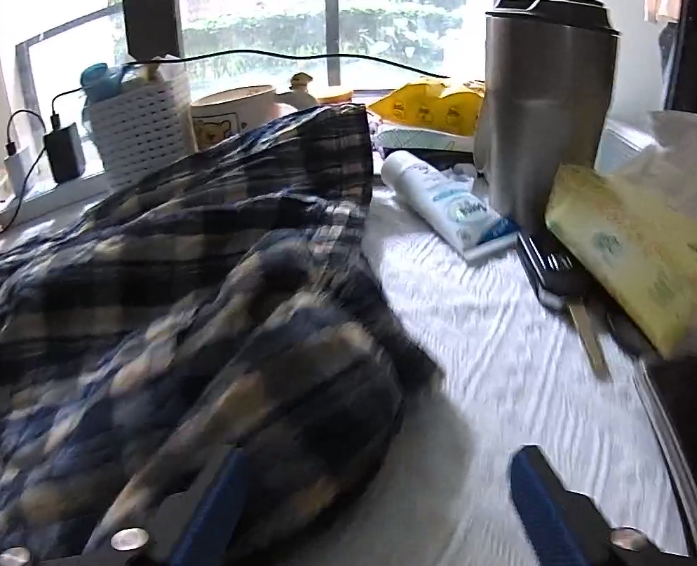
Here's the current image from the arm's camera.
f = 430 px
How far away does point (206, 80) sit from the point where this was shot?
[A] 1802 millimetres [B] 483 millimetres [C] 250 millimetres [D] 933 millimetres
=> [A] 1802 millimetres
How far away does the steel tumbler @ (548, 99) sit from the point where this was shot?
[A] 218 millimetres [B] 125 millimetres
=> [A] 218 millimetres
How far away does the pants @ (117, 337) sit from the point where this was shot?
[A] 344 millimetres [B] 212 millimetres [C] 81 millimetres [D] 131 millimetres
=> [B] 212 millimetres
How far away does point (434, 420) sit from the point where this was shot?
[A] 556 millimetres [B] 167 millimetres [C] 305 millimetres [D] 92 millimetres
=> [B] 167 millimetres
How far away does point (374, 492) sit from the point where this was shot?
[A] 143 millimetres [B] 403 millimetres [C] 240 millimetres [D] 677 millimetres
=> [A] 143 millimetres
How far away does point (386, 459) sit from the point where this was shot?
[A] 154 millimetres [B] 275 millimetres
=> [A] 154 millimetres
